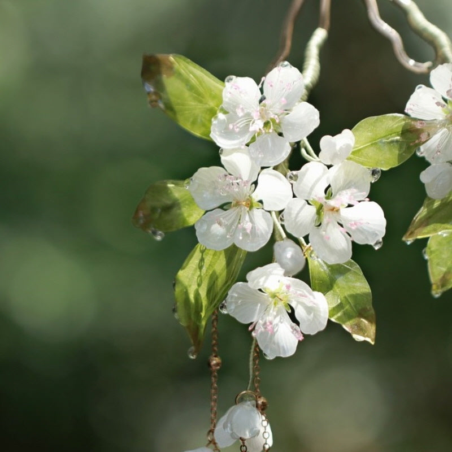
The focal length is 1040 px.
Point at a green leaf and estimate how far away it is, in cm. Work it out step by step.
Pixel: (204, 286)
Opposite edges: (194, 352), (233, 244)
Size in the image = √((233 - 194)² + (352 - 244)²) = 115 px
Actual size ≈ 2.6 cm
Distance = focal length · actual size / size in the image = 1040 · 2.6 / 115 = 23.5 cm
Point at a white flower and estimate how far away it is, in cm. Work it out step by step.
Pixel: (264, 114)
Opposite edges: (212, 138), (307, 102)
Size in the image = √((307 - 212)² + (138 - 102)²) = 102 px
Actual size ≈ 2.2 cm
Distance = focal length · actual size / size in the image = 1040 · 2.2 / 102 = 22.4 cm
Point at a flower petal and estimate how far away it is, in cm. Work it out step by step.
Pixel: (308, 307)
Opposite edges: (294, 278), (320, 330)
Size in the image = √((320 - 294)² + (330 - 278)²) = 58 px
Actual size ≈ 1.3 cm
Distance = focal length · actual size / size in the image = 1040 · 1.3 / 58 = 23.3 cm
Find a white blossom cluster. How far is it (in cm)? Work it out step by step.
Pixel: (290, 198)
Opposite edges: (269, 73), (294, 351)
Size in the image = √((294 - 269)² + (351 - 73)²) = 279 px
Actual size ≈ 6.0 cm
Distance = focal length · actual size / size in the image = 1040 · 6.0 / 279 = 22.4 cm
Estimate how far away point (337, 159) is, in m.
0.223
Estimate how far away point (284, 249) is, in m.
0.219
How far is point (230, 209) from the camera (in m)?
0.226
